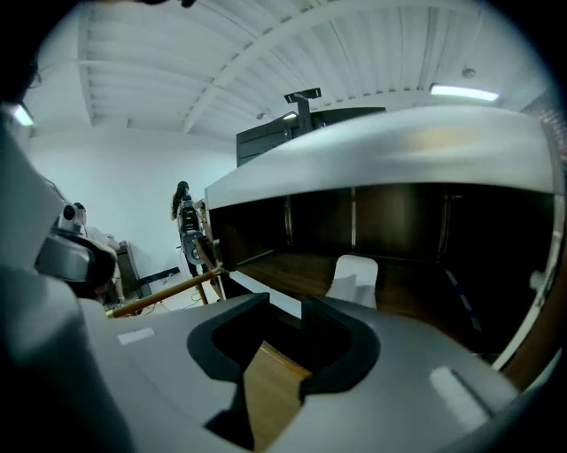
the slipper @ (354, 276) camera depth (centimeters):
26.9
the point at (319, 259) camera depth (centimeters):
50.3
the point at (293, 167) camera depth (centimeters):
17.7
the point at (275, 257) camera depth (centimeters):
56.0
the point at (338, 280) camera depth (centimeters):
28.4
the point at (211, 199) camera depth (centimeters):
39.6
